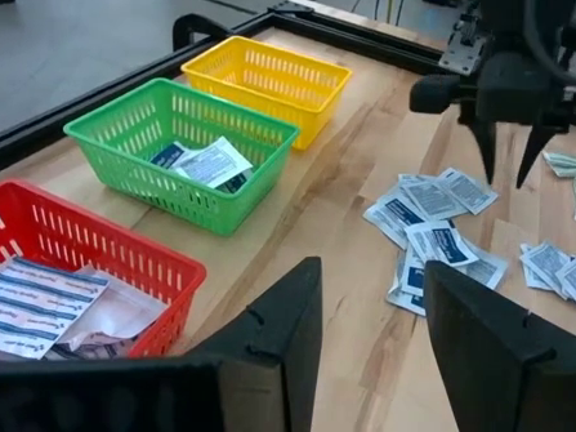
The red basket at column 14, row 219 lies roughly 273 millimetres from the fingertips.
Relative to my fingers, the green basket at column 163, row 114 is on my left.
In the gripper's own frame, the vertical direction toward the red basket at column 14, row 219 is down.
